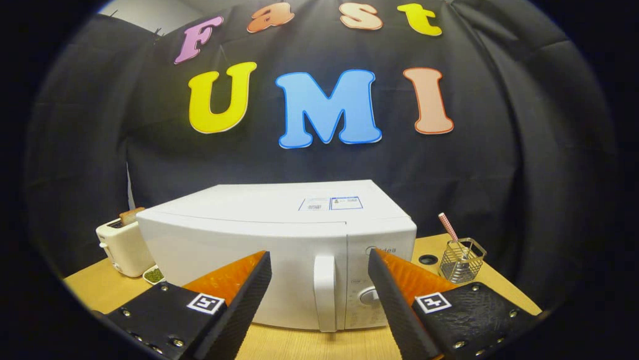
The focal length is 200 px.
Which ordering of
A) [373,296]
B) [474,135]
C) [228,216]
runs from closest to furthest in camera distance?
[373,296], [228,216], [474,135]

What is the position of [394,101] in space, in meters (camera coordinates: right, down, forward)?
(0.240, -0.289, 0.580)

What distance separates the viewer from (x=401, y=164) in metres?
0.60

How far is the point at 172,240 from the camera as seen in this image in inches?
8.30

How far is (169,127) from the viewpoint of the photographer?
67.2 centimetres

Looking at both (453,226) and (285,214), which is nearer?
(285,214)

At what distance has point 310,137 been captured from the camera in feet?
2.06

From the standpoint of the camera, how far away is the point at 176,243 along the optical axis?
0.21m

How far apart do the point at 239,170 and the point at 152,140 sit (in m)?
0.52

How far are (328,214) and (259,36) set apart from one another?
846 millimetres

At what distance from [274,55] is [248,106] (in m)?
0.25

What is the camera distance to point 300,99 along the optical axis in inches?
24.16

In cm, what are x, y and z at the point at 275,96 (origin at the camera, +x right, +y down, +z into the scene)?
(-15.1, -32.5, 62.5)

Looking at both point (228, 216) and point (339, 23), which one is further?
point (339, 23)

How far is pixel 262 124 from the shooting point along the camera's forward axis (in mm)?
641

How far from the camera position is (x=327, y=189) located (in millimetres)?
382

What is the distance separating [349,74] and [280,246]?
2.069ft

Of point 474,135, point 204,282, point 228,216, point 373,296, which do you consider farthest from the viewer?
point 474,135

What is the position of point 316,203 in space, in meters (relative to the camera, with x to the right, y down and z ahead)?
(-0.005, 0.039, 0.297)

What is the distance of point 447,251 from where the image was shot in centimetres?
35.0

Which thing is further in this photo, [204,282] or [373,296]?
[373,296]

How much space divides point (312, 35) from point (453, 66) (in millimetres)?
552

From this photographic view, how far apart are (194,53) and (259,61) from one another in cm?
39.5
